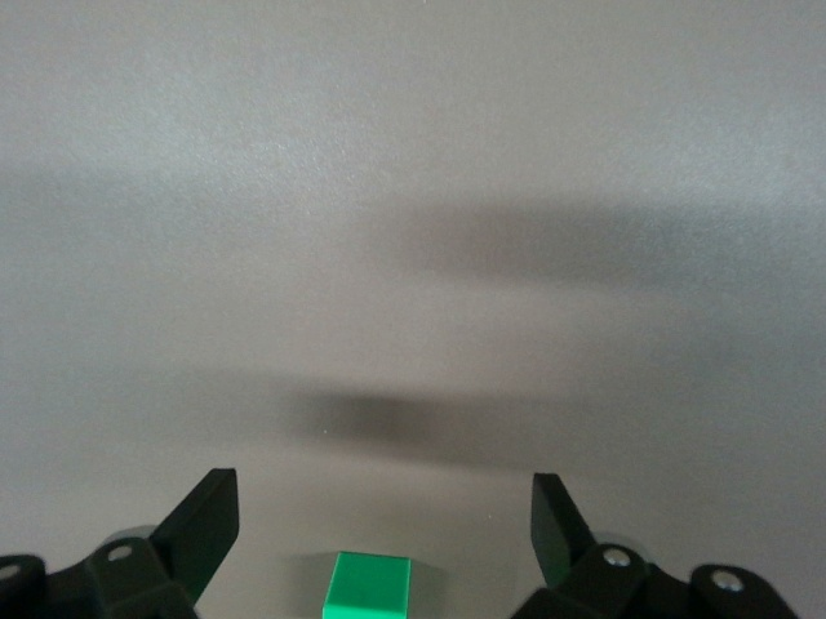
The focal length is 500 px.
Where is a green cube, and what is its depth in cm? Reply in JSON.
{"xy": [371, 583], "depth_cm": 22.0}
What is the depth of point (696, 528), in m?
0.222
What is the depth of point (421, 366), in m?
0.213
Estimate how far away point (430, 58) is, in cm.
18.5
